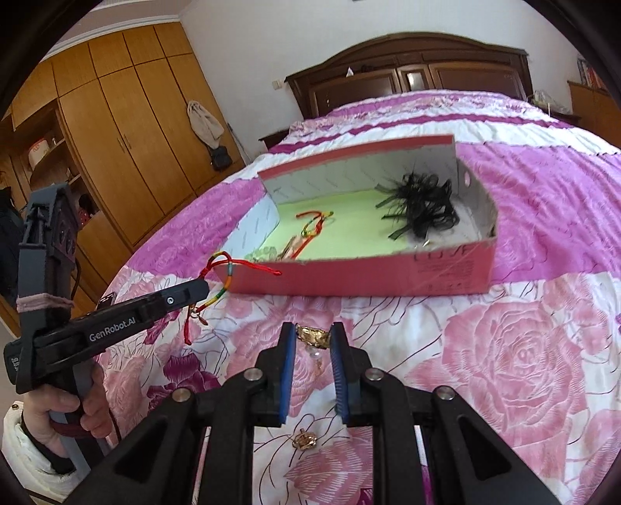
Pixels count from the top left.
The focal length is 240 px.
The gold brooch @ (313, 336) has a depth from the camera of 4.8 inches.
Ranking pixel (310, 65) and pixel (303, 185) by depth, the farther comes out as pixel (310, 65).
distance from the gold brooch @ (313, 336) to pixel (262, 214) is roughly 9.8 inches
